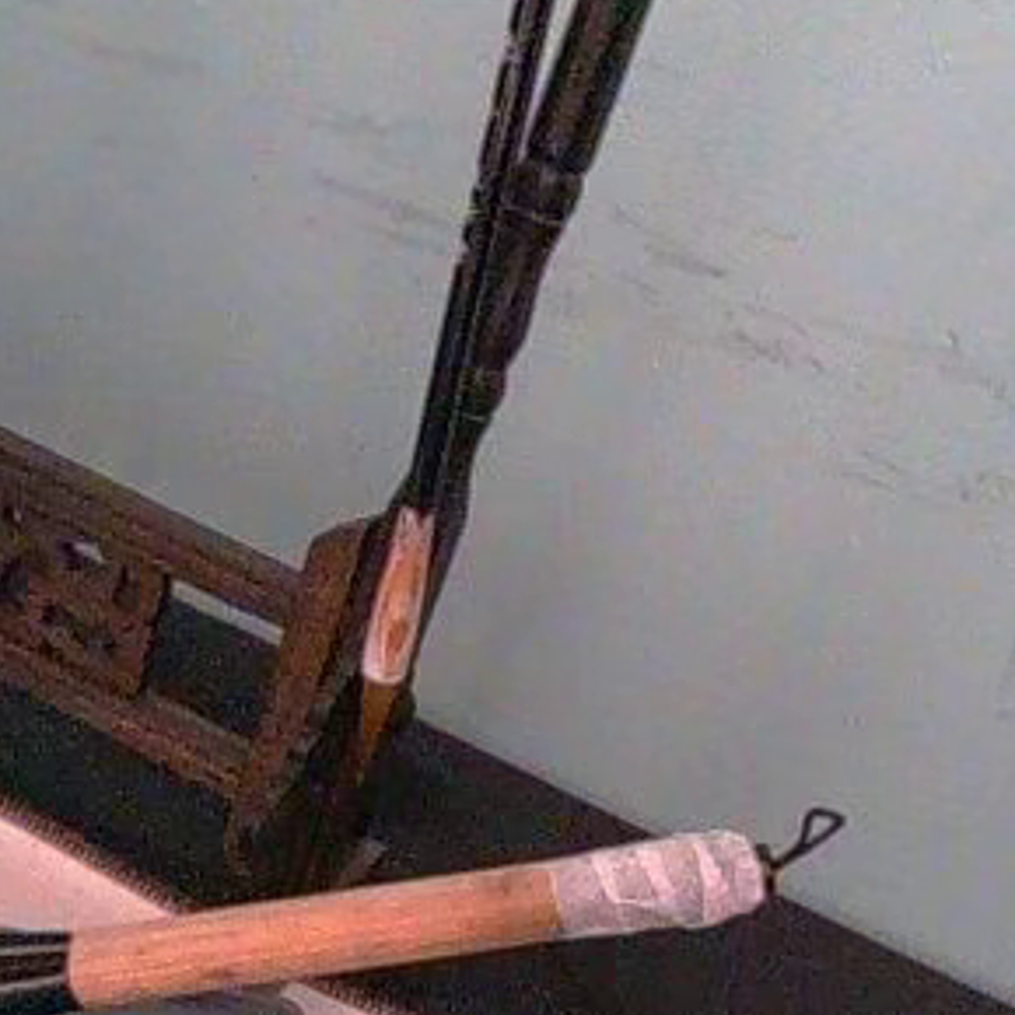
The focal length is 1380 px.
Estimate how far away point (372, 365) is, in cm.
45.5
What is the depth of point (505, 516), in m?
0.461
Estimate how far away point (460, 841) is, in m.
0.429
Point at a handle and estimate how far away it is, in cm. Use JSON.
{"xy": [687, 880], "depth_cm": 22.2}
